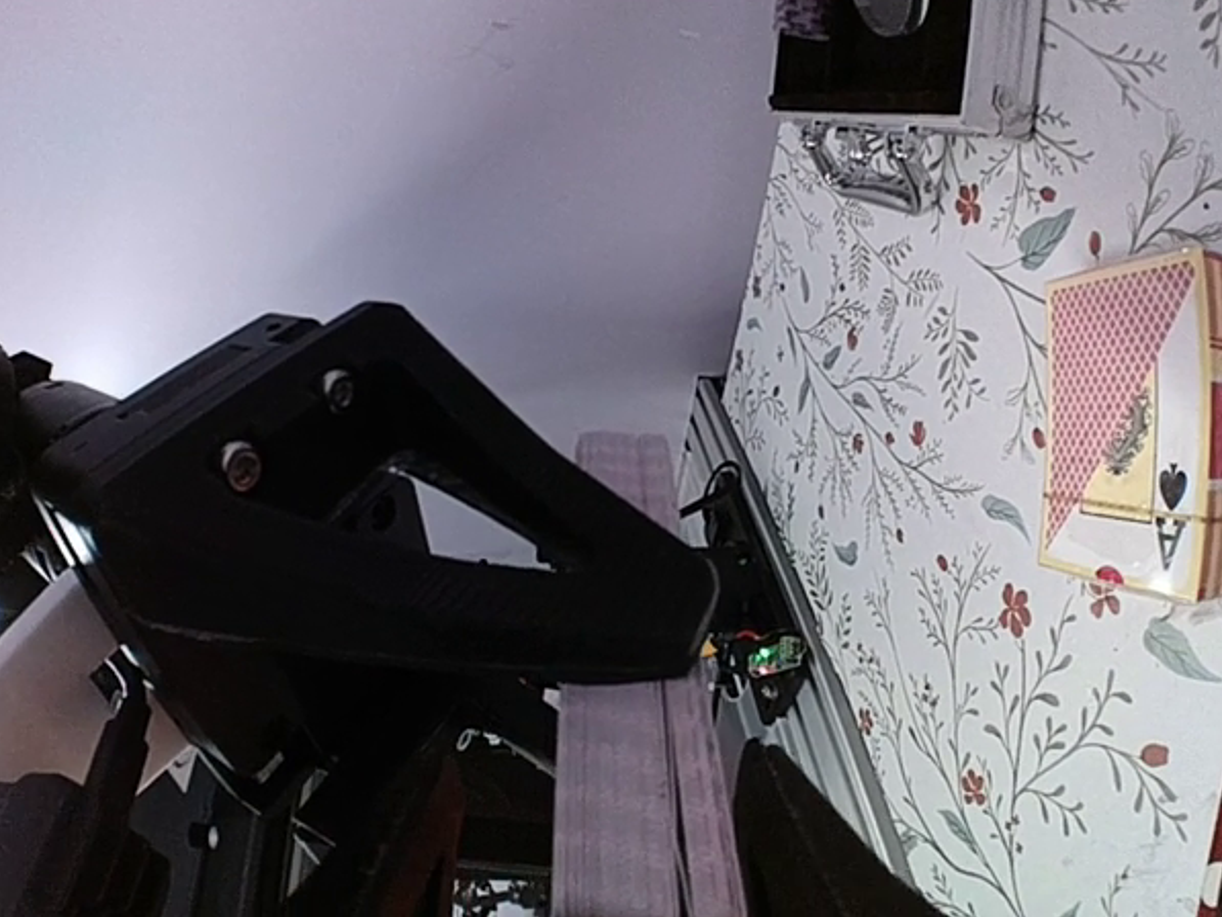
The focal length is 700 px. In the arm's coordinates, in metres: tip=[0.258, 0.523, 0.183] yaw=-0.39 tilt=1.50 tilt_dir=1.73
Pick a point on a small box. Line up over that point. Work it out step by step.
Small box: pixel (1139, 508)
Going straight down, the gripper lands at: (594, 781)
Error right in the picture ≈ -0.009 m (as if seen from straight overhead; perspective puts the point's pixel right of the landing spot)
Error up in the picture ≈ 0.051 m
Picture right, in the arm's axes = (cos(yaw), sin(yaw)) = (cos(-0.39), sin(-0.39)) = (0.925, -0.380)
Picture up, in the arm's axes = (-sin(yaw), cos(yaw)) = (0.380, 0.925)
Move = error right · picture right + error up · picture up = -0.009 · (0.925, -0.380) + 0.051 · (0.380, 0.925) = (0.011, 0.051) m
Goal = tip + move = (0.258, 0.523) + (0.011, 0.051) = (0.269, 0.574) m
Distance to move = √(0.011² + 0.051²) = 0.052 m
Lined up before the move (within 0.02 m)? 0.052 ≥ 0.02, so no
